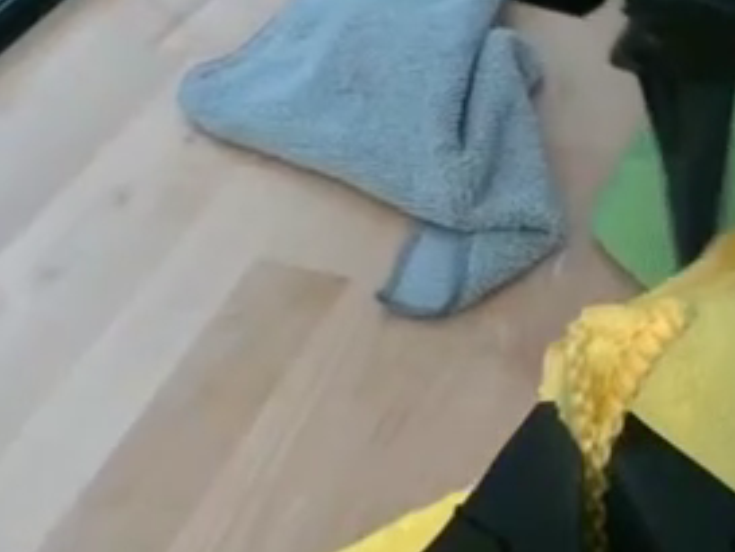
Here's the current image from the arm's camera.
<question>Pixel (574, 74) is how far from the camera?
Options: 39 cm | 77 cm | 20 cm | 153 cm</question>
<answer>39 cm</answer>
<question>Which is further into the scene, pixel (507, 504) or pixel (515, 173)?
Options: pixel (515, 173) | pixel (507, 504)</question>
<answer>pixel (515, 173)</answer>
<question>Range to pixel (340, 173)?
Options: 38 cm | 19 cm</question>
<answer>38 cm</answer>
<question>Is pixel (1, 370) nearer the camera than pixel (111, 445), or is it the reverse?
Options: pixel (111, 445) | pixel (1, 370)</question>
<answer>pixel (111, 445)</answer>
